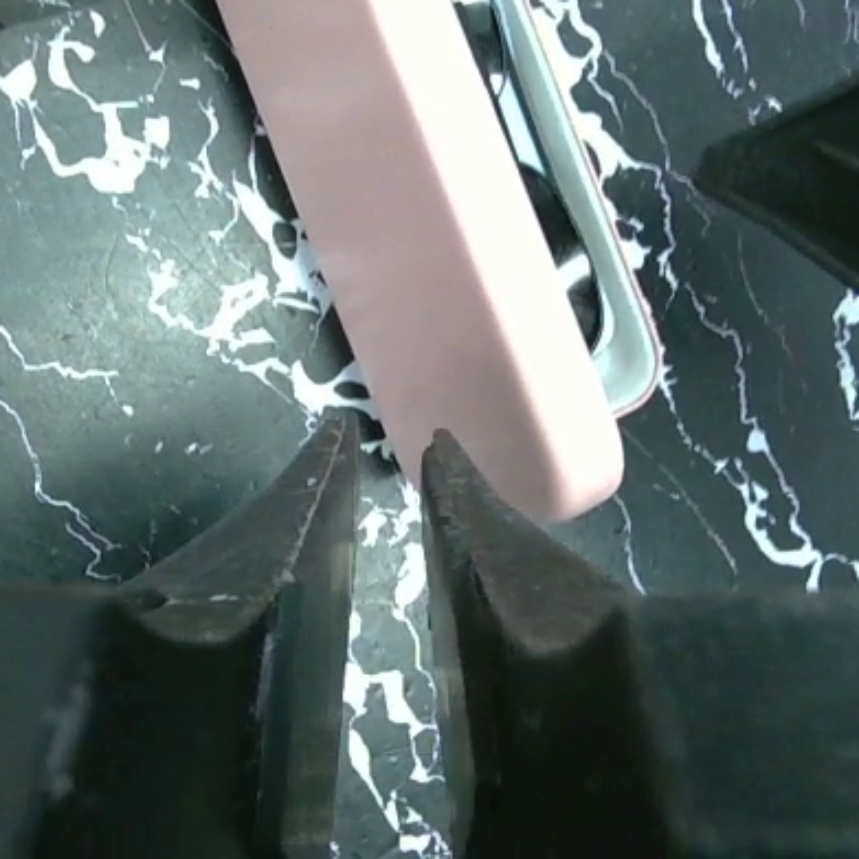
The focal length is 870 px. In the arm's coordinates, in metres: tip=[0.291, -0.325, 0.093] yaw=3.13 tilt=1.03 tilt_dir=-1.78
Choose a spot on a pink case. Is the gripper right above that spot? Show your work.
Pink case: at (396, 161)
Going straight down, the gripper lands at: (300, 446)
Offset right in the image: about 0.001 m
Offset up in the image: about 0.052 m
Image right, in the arm's axes = (cos(yaw), sin(yaw)) = (cos(3.13), sin(3.13)) = (-1.000, 0.012)
Image up, in the arm's axes = (-sin(yaw), cos(yaw)) = (-0.012, -1.000)
Move = offset right * image right + offset up * image up = 0.001 * (-1.000, 0.012) + 0.052 * (-0.012, -1.000) = (-0.002, -0.052) m
New position = tip + move = (0.291, -0.325) + (-0.002, -0.052) = (0.289, -0.377) m
Length of the move = sqrt((-0.002)^2 + (-0.052)^2) = 0.052 m
Lined up (within 0.02 m)? 0.052 >= 0.02, so no
